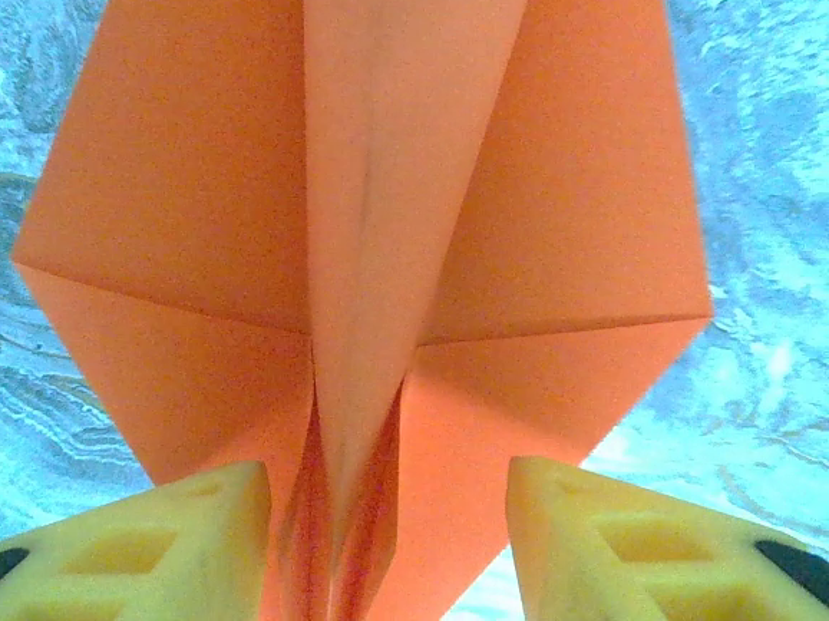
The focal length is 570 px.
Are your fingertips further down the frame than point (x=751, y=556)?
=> No.
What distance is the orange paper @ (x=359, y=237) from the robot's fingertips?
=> The fingertips are 47 mm from the orange paper @ (x=359, y=237).
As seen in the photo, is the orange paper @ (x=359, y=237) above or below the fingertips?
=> In the photo, the orange paper @ (x=359, y=237) is above the fingertips.
